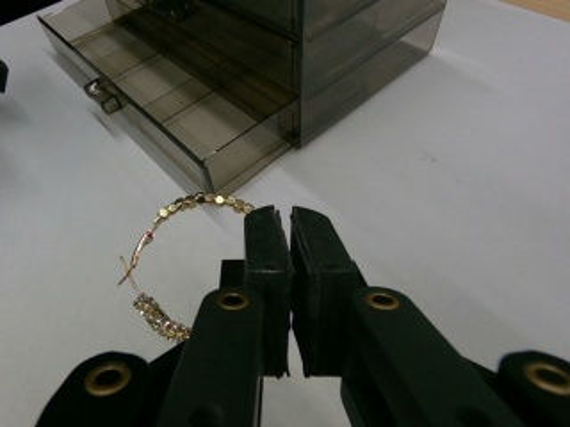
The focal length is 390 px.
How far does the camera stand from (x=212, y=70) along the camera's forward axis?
0.259 m

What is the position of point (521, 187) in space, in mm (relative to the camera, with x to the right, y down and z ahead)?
(124, -14, 215)

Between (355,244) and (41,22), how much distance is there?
288mm

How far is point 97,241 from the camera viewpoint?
20.3 centimetres

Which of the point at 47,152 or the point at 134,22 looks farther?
the point at 134,22

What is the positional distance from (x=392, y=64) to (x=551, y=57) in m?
0.114

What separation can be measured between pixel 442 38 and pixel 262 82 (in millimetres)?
162

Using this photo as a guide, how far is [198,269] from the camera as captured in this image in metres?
0.191

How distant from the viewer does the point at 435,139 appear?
0.780ft

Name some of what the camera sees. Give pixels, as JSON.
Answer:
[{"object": "gold bracelet", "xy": [162, 267]}]

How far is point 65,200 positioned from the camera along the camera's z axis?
0.220 meters

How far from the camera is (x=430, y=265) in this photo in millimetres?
190

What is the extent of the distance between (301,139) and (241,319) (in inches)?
6.85

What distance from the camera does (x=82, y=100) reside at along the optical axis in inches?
10.80

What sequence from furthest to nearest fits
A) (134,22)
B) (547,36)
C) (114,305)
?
(134,22) → (547,36) → (114,305)

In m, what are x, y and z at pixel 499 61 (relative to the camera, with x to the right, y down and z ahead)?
(0.147, -0.105, 0.280)

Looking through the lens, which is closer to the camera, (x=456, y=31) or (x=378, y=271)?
(x=378, y=271)

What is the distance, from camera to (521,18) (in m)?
0.309
